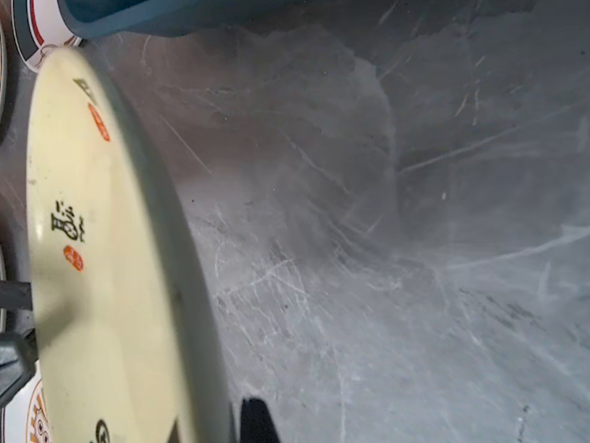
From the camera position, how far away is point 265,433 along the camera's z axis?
87mm

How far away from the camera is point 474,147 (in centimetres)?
19.4

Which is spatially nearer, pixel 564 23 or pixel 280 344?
pixel 564 23

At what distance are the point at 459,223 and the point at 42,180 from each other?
156 mm

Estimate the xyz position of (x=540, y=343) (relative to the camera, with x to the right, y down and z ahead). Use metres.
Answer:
(0.080, 0.036, 0.187)

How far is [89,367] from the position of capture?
6.59 inches

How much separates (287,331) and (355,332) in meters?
0.038

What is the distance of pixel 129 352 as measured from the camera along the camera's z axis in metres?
0.141

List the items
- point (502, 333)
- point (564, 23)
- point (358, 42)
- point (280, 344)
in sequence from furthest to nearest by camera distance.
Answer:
point (280, 344)
point (358, 42)
point (502, 333)
point (564, 23)

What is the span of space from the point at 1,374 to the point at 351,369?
0.142 meters

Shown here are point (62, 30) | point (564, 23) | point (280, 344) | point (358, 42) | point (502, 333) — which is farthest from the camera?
point (62, 30)

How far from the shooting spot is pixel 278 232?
25.5cm

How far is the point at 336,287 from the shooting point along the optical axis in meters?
0.235

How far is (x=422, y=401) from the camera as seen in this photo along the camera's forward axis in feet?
0.702

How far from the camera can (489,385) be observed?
0.198 meters

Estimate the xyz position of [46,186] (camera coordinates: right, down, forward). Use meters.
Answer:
(-0.089, -0.012, 0.164)

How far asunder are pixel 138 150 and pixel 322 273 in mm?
171

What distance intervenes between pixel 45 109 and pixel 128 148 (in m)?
0.085

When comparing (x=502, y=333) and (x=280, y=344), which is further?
(x=280, y=344)

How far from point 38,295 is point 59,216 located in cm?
3.9

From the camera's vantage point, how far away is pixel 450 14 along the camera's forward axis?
195 mm

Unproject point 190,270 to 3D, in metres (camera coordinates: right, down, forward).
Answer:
(-0.015, 0.006, 0.070)
